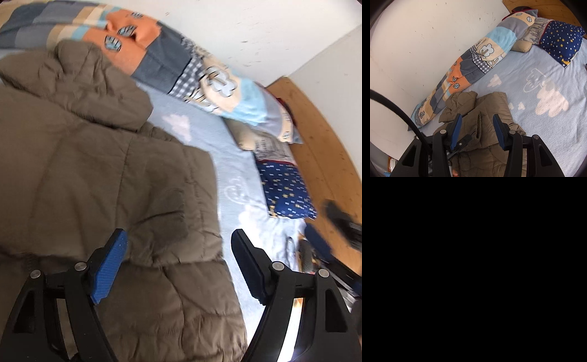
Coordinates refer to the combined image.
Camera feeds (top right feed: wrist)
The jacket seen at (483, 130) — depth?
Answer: The depth of the jacket seen at (483, 130) is 24.9 cm.
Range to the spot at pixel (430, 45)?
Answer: Measured from the camera, the spot at pixel (430, 45) is 69.9 cm away.
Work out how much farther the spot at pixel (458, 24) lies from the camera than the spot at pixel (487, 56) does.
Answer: Depth-wise, the spot at pixel (458, 24) exceeds the spot at pixel (487, 56) by 17.1 cm.
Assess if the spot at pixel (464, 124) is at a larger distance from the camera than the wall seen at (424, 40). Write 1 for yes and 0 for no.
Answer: 0
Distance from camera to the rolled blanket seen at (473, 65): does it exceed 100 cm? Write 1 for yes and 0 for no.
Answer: 0
